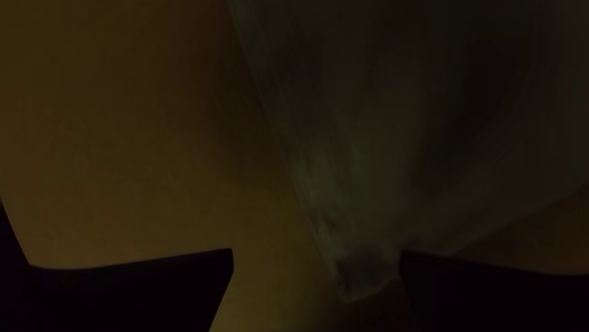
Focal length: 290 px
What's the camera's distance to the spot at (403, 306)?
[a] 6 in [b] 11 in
a

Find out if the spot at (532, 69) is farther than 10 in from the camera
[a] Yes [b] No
b

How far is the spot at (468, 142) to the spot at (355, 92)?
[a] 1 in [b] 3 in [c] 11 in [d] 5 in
b

